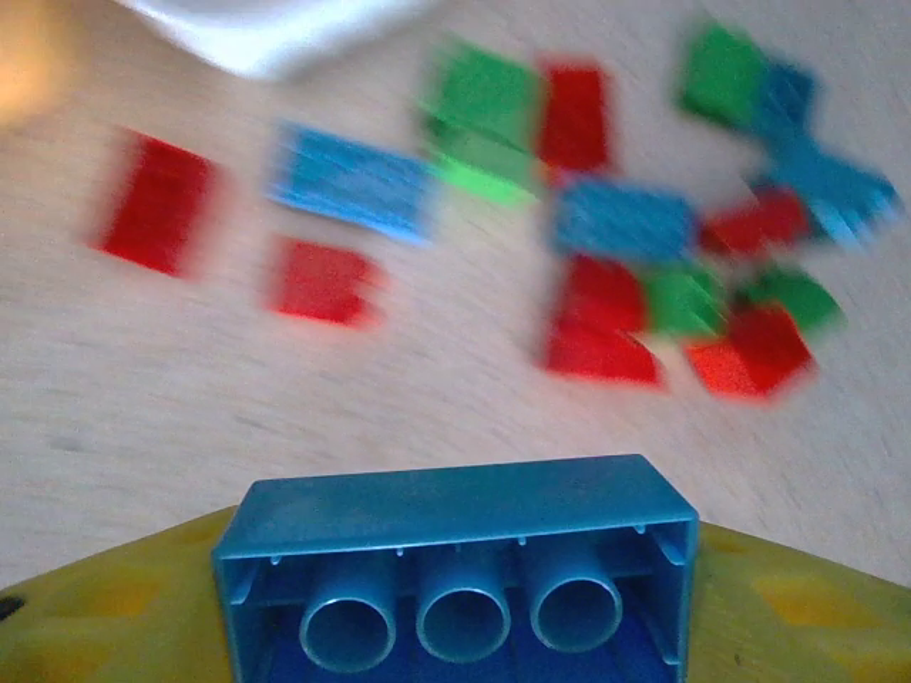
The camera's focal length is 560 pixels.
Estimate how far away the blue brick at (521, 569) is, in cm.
7.4
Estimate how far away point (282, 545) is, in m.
0.073
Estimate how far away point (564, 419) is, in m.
0.267
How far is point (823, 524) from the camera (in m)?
0.296
